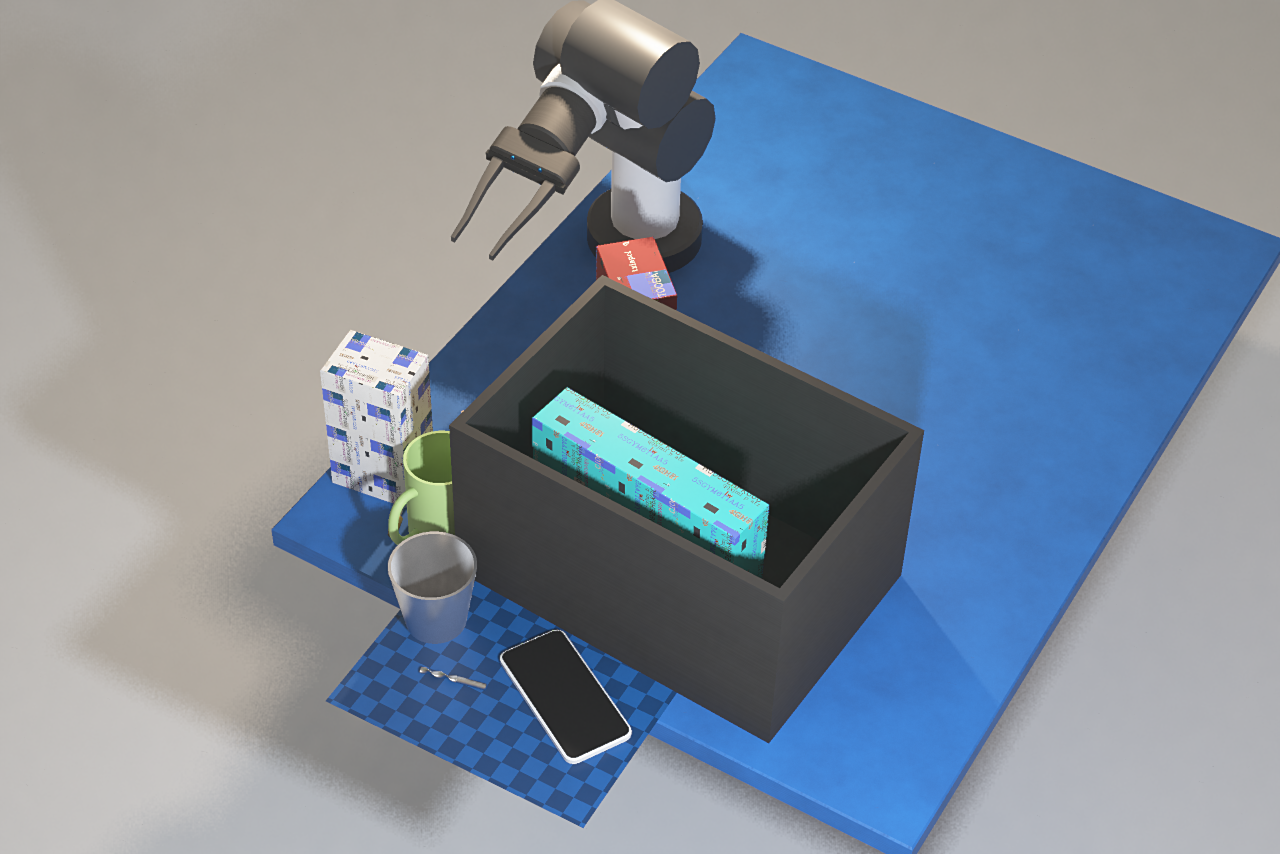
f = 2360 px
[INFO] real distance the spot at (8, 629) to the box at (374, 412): 1.0 m
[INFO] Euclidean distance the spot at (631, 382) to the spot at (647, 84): 0.3 m
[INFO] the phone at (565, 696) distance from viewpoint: 2.3 m
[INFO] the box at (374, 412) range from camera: 2.4 m
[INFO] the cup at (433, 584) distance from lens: 2.4 m
